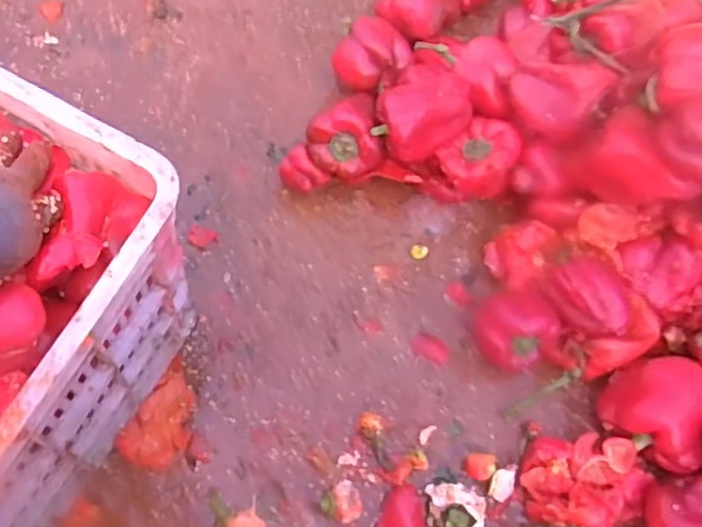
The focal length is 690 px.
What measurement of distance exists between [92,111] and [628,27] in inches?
23.88

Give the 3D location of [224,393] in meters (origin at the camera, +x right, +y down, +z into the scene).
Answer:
(-0.138, 0.140, 0.723)

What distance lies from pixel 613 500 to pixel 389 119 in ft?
1.463

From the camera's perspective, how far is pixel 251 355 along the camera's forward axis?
2.450 feet

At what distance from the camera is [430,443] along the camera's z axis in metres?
0.737

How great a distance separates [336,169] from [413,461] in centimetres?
32.6

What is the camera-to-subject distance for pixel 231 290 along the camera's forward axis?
2.545ft

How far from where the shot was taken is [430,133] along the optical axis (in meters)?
0.763

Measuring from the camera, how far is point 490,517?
0.725 metres

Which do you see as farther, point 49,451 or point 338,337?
point 338,337

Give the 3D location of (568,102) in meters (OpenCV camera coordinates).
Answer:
(0.200, -0.152, 0.725)

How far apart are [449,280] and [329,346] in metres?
0.158

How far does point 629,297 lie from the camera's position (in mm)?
758

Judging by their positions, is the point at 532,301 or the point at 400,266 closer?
the point at 532,301

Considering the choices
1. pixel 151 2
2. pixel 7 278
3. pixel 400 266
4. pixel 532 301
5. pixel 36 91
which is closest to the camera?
pixel 7 278

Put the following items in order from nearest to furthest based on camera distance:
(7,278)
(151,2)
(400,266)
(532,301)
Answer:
(7,278) → (532,301) → (400,266) → (151,2)

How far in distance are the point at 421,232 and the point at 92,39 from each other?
1.651 ft

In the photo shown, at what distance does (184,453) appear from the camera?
686 millimetres

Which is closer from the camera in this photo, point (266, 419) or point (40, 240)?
point (40, 240)

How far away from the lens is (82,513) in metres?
0.652

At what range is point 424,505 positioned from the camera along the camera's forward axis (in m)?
0.705

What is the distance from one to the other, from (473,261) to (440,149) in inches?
5.35

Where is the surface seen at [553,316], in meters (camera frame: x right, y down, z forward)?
(0.190, 0.054, 0.718)
